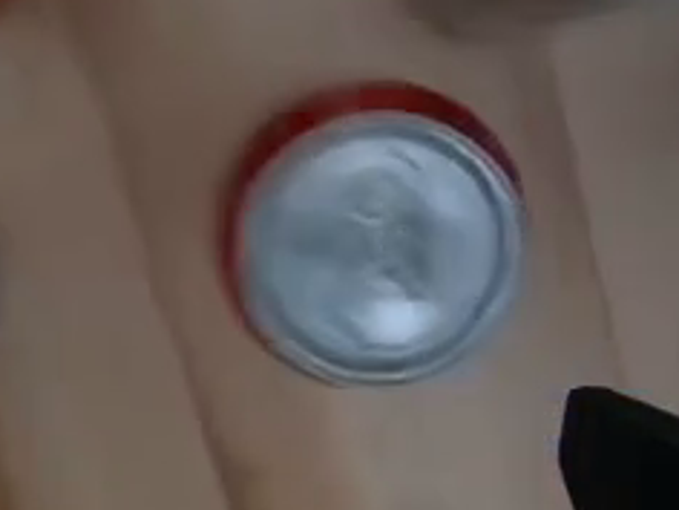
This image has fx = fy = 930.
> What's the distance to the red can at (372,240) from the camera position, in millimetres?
About 182 mm.
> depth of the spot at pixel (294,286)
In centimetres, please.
About 18.1 cm from the camera.
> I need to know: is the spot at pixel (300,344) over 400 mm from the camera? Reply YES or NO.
NO
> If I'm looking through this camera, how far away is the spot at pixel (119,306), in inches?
The depth is 11.8 in.
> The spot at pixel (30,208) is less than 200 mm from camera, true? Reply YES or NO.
NO
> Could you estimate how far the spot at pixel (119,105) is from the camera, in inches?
Looks like 11.4 in.
